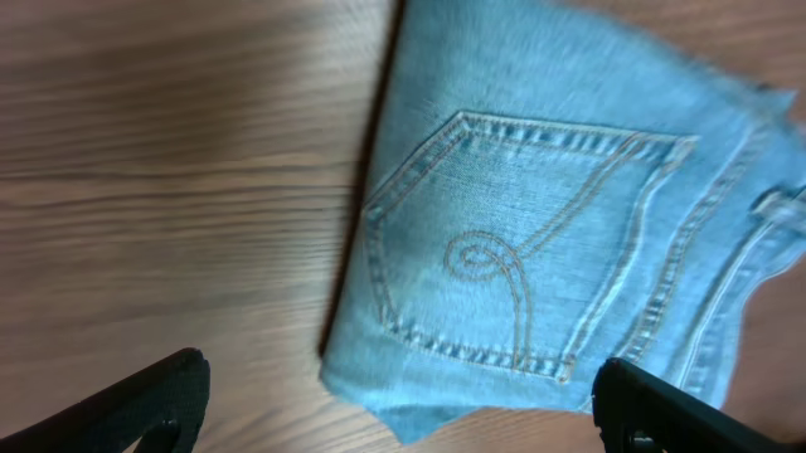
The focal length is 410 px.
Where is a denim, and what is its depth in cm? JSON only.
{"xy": [583, 213], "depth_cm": 19.5}
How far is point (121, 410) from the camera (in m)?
0.07
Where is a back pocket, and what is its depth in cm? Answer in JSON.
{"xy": [505, 214], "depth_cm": 18.5}
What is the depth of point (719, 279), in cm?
23.3
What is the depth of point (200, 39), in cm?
17.2
